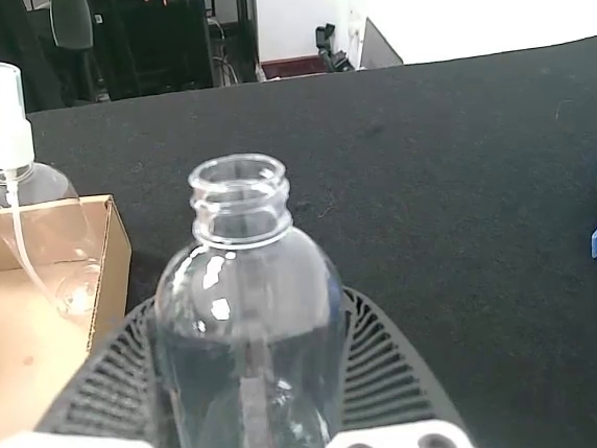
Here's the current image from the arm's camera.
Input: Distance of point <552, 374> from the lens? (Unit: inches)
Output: 9.8 inches.
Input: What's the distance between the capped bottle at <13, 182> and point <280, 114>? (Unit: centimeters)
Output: 23.6 centimeters.
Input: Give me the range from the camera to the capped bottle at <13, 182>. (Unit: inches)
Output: 8.4 inches.
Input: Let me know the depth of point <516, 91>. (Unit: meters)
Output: 0.410 meters.
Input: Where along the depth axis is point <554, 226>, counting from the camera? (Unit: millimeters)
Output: 311 millimeters.
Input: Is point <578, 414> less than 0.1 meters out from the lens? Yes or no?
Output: No.
